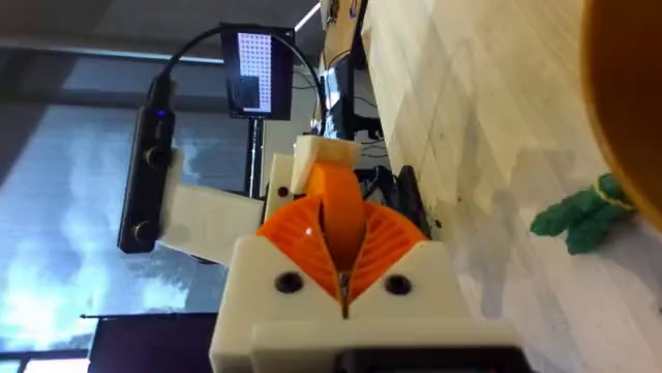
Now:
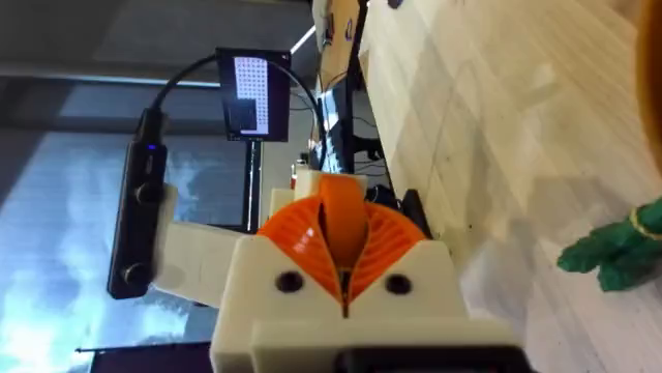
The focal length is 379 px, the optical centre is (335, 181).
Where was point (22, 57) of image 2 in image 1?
[24, 28]
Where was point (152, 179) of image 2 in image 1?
[161, 144]
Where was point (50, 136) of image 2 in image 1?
[53, 109]
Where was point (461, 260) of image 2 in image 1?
[450, 231]
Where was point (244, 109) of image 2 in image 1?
[247, 86]
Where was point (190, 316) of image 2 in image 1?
[190, 292]
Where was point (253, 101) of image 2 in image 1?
[257, 78]
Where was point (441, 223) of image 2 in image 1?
[433, 197]
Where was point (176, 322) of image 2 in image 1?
[176, 296]
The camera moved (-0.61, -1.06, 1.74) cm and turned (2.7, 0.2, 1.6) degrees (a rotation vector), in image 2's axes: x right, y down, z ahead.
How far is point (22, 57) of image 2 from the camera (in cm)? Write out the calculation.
In image 1: (24, 28)
Lens distortion: small
Corrected for the turn = (24, 28) rotated by (-2.7, -0.2, -1.6) degrees = (23, 57)
Disparity in x = 23 - 22 = 1 px, too small to triangulate
Depth: about 250.5 cm
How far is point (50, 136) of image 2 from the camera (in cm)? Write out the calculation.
In image 1: (53, 109)
Lens distortion: small
Corrected for the turn = (53, 109) rotated by (-2.7, -0.2, -1.6) degrees = (51, 135)
Disparity in x = 51 - 50 = 1 px, too small to triangulate
Depth: about 247.1 cm
